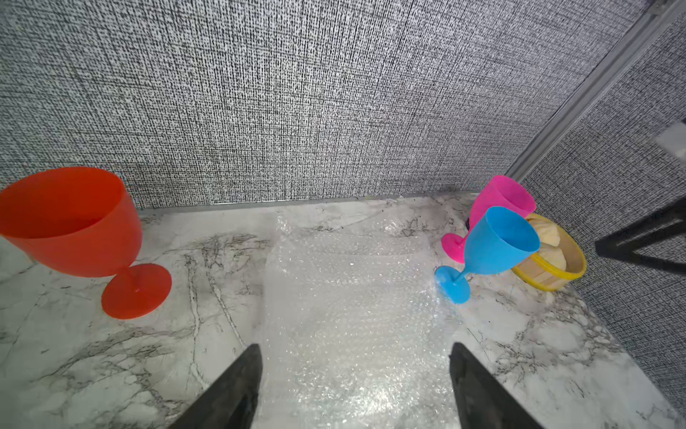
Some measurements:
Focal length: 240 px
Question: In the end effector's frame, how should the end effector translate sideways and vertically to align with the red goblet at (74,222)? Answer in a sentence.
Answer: In the gripper's frame, pointing the fingers straight at the red goblet at (74,222) calls for a shift of 27.5 cm left and 2.2 cm down.

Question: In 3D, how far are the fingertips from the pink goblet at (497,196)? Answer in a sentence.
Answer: The fingertips are 39.7 cm from the pink goblet at (497,196).

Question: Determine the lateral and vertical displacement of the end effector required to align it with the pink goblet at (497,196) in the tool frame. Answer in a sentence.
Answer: The in-plane displacement from the gripper axis to the pink goblet at (497,196) amounts to 24.3 cm right and 6.1 cm down.

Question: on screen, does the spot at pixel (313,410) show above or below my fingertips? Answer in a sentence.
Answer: In the camera image, the spot at pixel (313,410) is below the fingertips.

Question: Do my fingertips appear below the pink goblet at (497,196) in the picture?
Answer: Yes.

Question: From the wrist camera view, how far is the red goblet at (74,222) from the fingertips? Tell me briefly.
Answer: Roughly 31.3 cm.

